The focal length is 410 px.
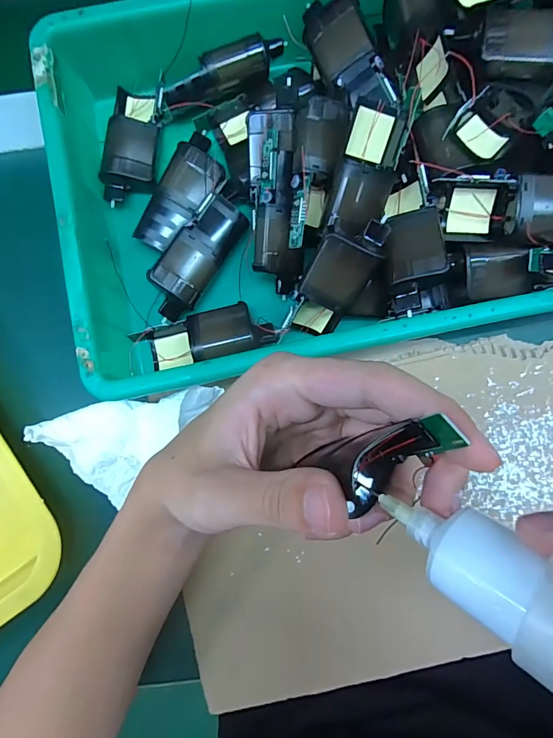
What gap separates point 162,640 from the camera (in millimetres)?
272

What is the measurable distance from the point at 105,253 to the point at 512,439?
30.6cm

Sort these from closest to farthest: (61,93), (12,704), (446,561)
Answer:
(446,561) < (12,704) < (61,93)

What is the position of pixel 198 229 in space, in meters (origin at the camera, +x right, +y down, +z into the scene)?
(-0.053, -0.094, 0.280)

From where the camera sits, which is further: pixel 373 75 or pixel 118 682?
pixel 373 75

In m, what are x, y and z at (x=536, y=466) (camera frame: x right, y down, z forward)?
(0.176, 0.066, 0.282)

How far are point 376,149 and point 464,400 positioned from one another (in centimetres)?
17.5

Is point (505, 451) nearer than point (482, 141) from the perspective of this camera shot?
No

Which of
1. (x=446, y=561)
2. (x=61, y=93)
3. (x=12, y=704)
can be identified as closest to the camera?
(x=446, y=561)

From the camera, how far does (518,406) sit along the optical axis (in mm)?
287

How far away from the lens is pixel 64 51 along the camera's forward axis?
10.75 inches

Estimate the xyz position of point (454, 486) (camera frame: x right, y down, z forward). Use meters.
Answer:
(0.055, 0.036, 0.128)

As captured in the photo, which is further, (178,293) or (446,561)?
(178,293)

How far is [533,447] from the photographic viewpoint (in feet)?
0.93

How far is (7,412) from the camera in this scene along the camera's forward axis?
283 mm

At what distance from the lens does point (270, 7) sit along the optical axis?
0.28 metres

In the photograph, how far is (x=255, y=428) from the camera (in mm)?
166

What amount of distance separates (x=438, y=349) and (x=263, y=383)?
179mm

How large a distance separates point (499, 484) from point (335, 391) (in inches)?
7.82

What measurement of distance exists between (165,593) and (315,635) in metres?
0.10

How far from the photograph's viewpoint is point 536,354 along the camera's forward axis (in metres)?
0.29

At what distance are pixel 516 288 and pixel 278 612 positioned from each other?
0.25 meters

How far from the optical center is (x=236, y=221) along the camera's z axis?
28.8 cm
